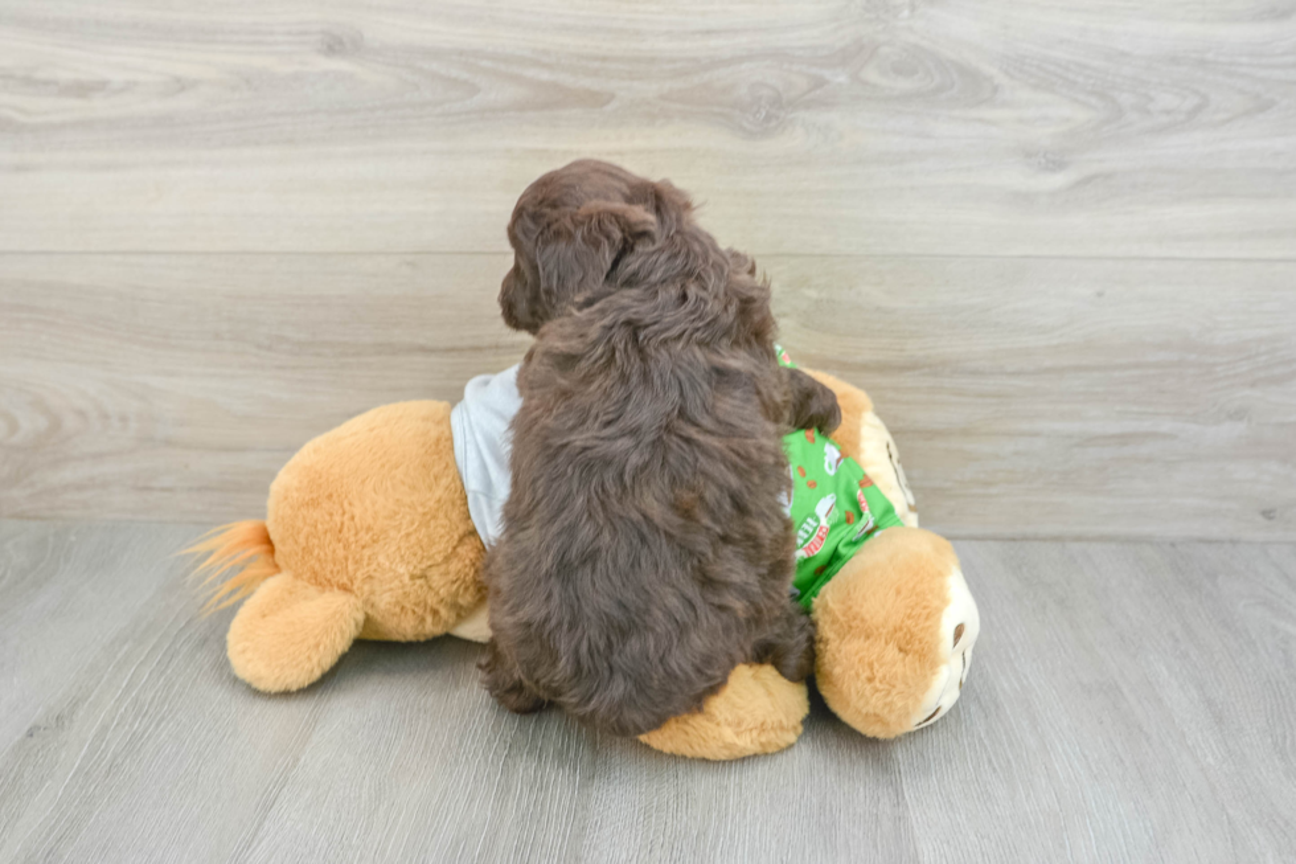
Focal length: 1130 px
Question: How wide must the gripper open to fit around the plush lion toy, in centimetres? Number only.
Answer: 21.0

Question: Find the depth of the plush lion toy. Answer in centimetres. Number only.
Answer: 59.0

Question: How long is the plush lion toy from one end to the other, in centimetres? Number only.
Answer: 41.0

